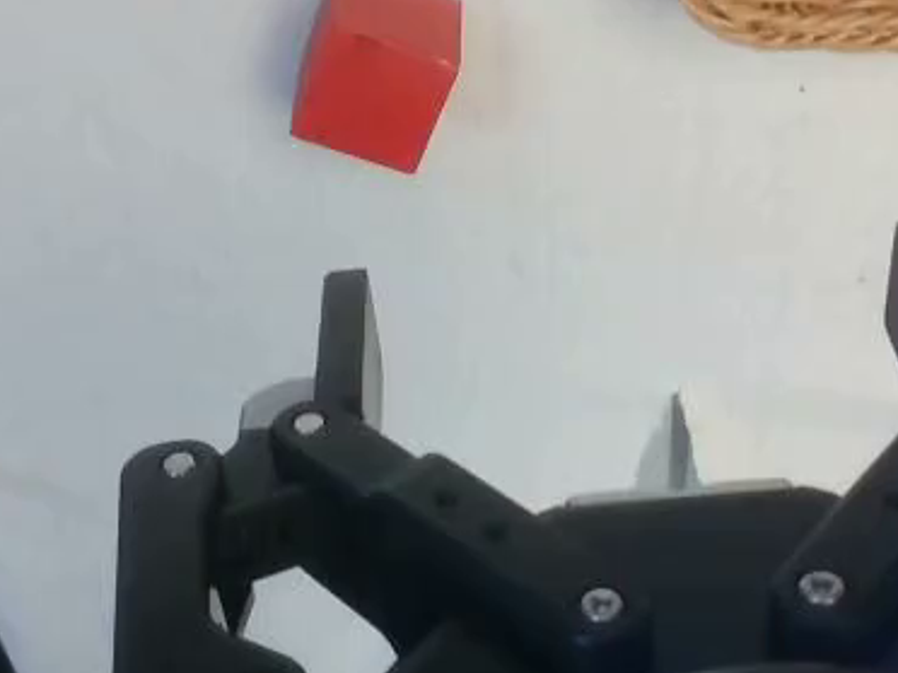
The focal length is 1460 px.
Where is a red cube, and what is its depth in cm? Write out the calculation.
Location: (385, 49)
Opposite edges: (309, 44), (449, 89)
Size in the image = √((449 - 309)² + (89 - 44)²) = 147 px
Actual size ≈ 5.2 cm
Distance from the camera = focal length · actual size / size in the image = 1460 · 5.2 / 147 = 51.6 cm
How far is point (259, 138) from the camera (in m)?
0.603
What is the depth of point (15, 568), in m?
0.800
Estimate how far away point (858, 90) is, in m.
0.583
